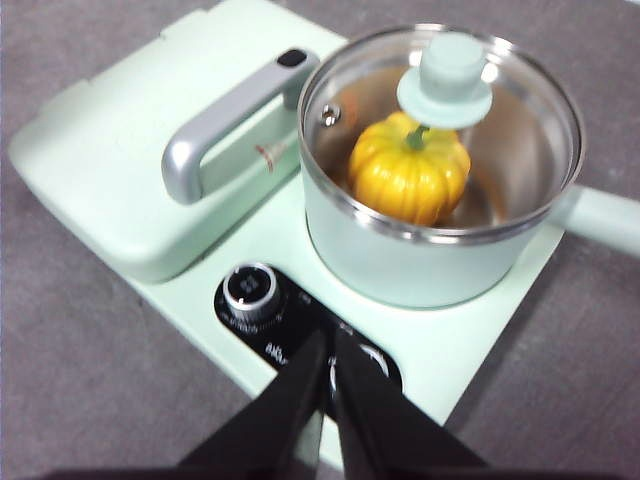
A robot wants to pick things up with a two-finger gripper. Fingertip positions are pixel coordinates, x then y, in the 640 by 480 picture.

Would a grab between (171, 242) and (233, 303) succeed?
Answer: No

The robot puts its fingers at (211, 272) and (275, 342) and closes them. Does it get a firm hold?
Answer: Yes

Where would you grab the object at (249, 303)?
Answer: [[228, 252], [282, 347]]

